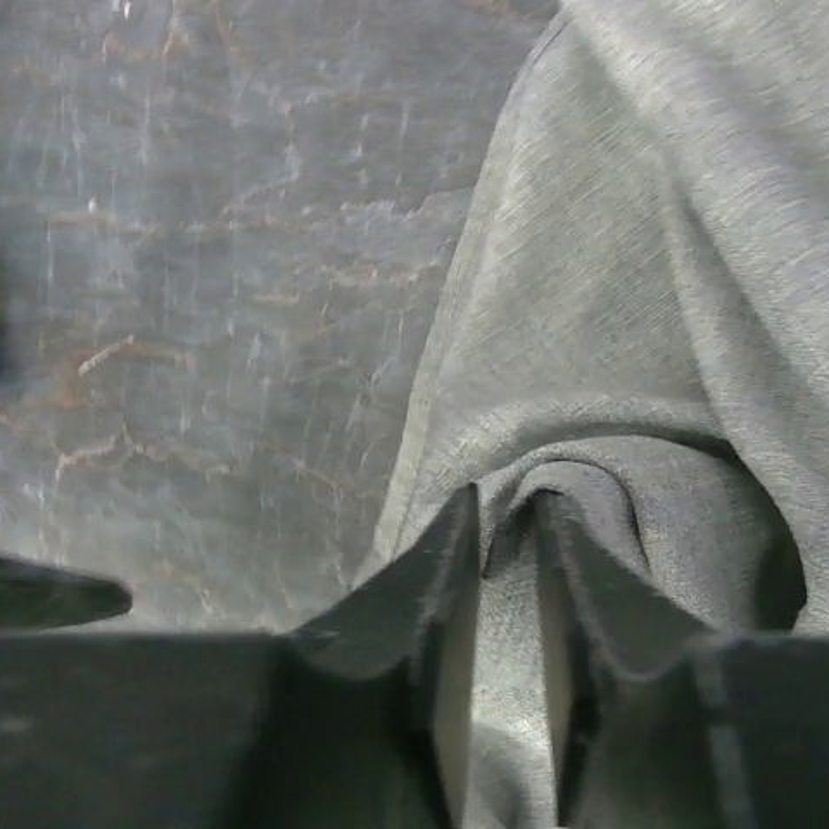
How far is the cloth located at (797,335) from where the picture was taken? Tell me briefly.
It's roughly 18.2 cm from the lens.
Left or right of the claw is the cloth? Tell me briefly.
Right.
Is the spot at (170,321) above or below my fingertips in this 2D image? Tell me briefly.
In the 2D image, the spot at (170,321) is above the fingertips.
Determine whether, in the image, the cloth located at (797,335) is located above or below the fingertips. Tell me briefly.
In the image, the cloth located at (797,335) is above the fingertips.
